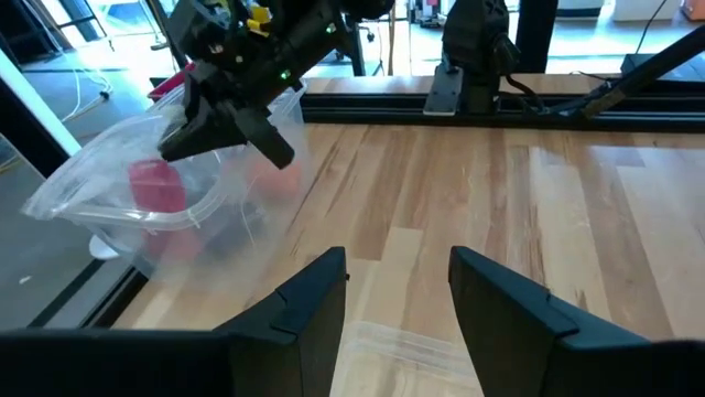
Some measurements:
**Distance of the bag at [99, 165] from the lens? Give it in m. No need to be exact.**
~0.34 m

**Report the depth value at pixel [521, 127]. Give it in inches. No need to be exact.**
~21 in

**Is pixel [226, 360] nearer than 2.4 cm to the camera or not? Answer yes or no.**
no

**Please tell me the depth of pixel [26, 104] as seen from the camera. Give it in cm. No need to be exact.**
~119 cm

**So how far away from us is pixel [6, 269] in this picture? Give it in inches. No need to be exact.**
~65 in

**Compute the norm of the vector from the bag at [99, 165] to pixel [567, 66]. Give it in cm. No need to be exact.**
~258 cm

